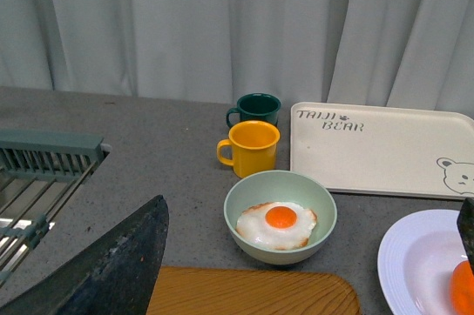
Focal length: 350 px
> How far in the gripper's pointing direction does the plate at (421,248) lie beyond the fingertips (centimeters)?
22 cm
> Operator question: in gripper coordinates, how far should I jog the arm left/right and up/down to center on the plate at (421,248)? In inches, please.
right 6 in, then down 10 in
